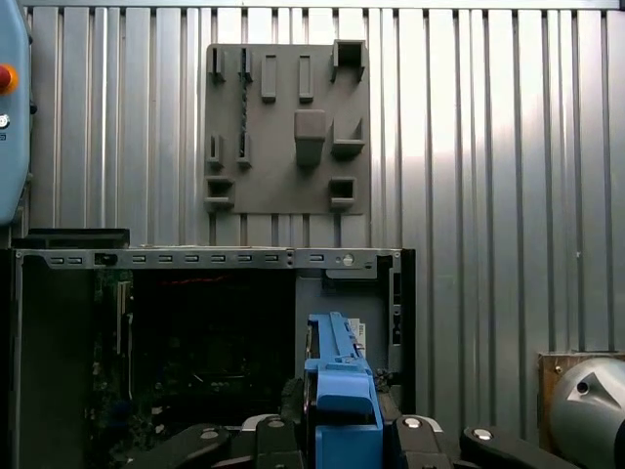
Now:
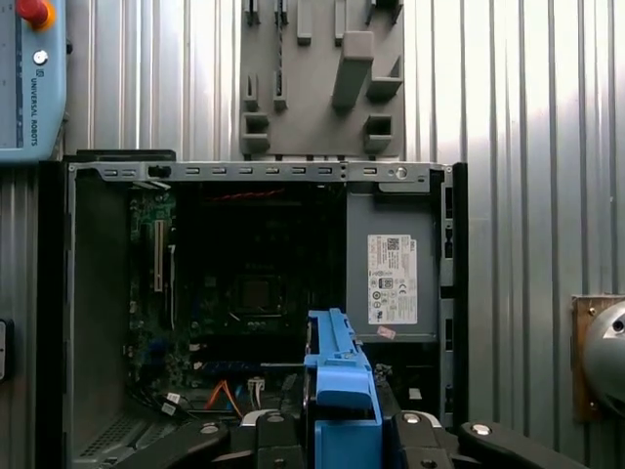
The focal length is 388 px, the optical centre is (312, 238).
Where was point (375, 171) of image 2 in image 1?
[322, 258]
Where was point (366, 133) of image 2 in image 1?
[329, 194]
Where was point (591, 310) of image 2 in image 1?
[557, 368]
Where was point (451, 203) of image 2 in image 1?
[399, 289]
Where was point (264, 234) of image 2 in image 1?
[227, 294]
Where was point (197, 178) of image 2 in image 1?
[143, 266]
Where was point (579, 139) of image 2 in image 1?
[546, 195]
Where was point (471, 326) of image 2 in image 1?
[436, 384]
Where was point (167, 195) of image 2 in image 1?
hidden
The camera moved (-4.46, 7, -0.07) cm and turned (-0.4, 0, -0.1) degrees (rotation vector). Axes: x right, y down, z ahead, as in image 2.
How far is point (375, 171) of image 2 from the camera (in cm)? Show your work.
Same point in image 1: (322, 258)
Lens distortion: small
With the camera's turn undone = (322, 258) rotated by (0.4, 0, 0.1) degrees = (322, 255)
Parallax in y = 255 − 171 = 84 px
Pixels from centre = 255 − 238 = 17 px
Depth = (focal length × move down − pixels from centre × move ahead) ÷ parallax = (388 × 7 − 17 × (-0.07)) ÷ 84 = (2716 − (-1.19)) ÷ 84 = 2717.19 ÷ 84 = 32.3 cm
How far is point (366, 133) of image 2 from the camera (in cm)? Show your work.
Same point in image 1: (329, 194)
Lens distortion: small
With the camera's turn undone = (329, 194) rotated by (0.4, 0, 0.1) degrees = (329, 191)
Parallax in y = 191 − 133 = 58 px
Pixels from centre = 191 − 238 = -47 px
Depth = (focal length × move down − pixels from centre × move ahead) ÷ parallax = (388 × 7 − (-47) × (-0.07)) ÷ 58 = (2716 − 3.29) ÷ 58 = 2712.71 ÷ 58 = 46.8 cm
